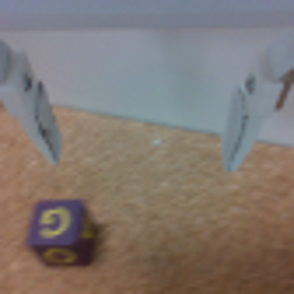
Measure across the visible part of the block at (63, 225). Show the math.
True size ~ 4.2 cm
Edges: (63, 201), (63, 264)
Size in pixels = 264 - 201 = 63 px
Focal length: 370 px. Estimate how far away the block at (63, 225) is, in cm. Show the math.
Depth = focal length * true size / size in pixels = 370 * 4.2 / 63 = 24.7 cm
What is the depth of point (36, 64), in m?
0.342
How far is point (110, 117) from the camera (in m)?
0.353
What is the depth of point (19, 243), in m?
0.279
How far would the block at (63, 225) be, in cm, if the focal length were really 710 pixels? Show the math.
Depth = focal length * true size / size in pixels = 710 * 4.2 / 63 = 47.3 cm
